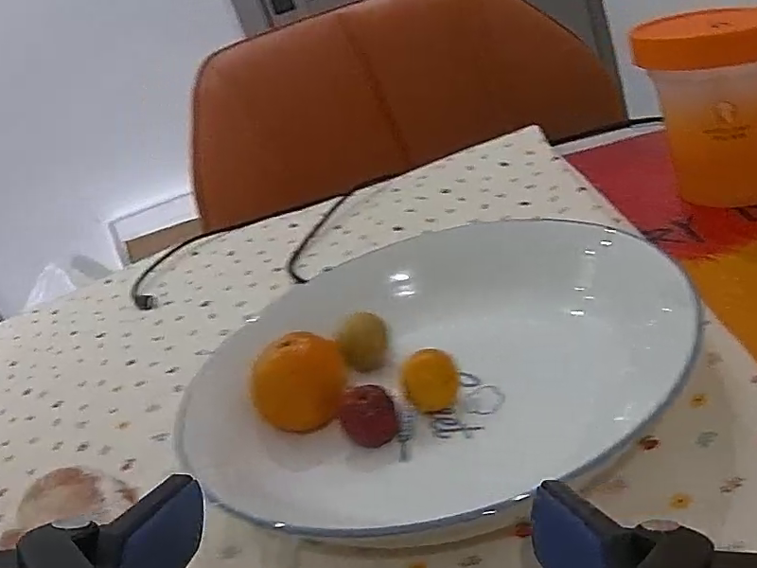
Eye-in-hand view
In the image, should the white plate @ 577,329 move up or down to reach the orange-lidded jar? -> up
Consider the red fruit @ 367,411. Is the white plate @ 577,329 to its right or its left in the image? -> right
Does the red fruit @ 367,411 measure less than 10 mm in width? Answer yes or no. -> No.
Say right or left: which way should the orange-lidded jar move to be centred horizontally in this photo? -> left
